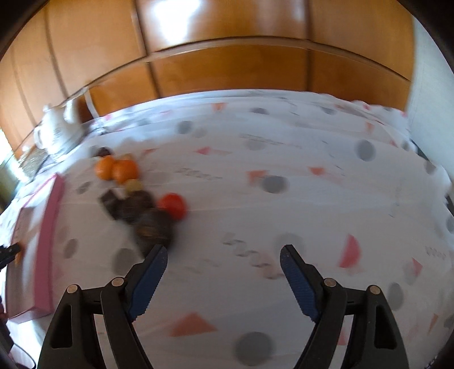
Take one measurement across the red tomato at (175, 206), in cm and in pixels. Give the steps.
True size ~ 3.1 cm
Opposite edges: (163, 196), (186, 215)
Size in the image = sqrt((186 - 163)**2 + (215 - 196)**2) = 30 px
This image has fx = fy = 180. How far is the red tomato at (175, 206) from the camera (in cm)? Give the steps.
Depth = focal length * true size / size in the image = 180 * 3.1 / 30 = 18.6 cm
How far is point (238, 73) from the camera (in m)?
0.337
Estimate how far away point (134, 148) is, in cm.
29.2
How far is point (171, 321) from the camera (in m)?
0.113
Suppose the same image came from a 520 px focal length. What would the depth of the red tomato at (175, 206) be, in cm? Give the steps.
Depth = focal length * true size / size in the image = 520 * 3.1 / 30 = 53.7 cm
